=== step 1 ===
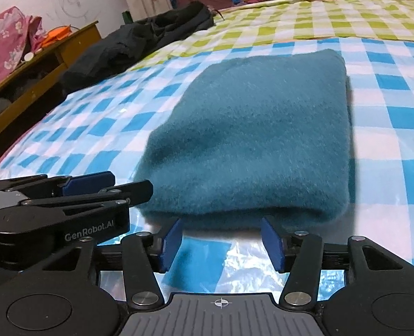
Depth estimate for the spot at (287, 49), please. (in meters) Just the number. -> 0.528
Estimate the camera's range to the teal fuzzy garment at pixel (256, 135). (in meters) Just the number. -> 0.233
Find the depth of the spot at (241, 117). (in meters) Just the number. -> 0.252
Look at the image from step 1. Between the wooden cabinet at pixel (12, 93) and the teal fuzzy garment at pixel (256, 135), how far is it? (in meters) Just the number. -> 1.347
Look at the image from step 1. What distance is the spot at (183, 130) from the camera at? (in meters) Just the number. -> 0.267
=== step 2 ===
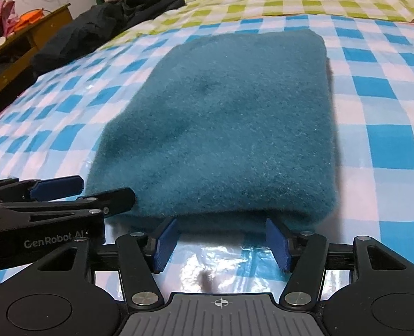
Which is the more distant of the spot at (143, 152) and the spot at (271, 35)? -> spot at (271, 35)
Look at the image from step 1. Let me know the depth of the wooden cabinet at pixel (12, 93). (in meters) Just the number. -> 1.015
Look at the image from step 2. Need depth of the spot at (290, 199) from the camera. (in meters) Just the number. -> 0.152
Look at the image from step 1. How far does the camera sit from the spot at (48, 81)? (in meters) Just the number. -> 1.124
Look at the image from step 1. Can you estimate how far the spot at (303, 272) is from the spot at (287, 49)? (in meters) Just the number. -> 0.570
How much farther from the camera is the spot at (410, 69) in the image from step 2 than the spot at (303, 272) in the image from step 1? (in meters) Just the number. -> 0.217
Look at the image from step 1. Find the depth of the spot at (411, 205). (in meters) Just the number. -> 0.186
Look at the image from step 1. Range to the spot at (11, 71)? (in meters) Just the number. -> 1.162
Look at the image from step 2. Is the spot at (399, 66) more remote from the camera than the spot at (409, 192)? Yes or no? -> Yes.
